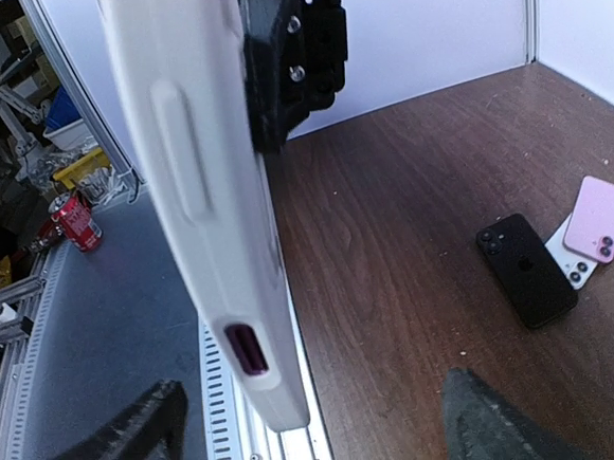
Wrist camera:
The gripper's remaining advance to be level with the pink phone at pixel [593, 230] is 24.5 centimetres.
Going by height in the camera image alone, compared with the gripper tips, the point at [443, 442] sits lower.
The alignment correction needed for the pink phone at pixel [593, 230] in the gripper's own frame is 35.2 centimetres to the right and 8.2 centimetres down.
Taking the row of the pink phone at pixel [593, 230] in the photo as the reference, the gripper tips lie below it.
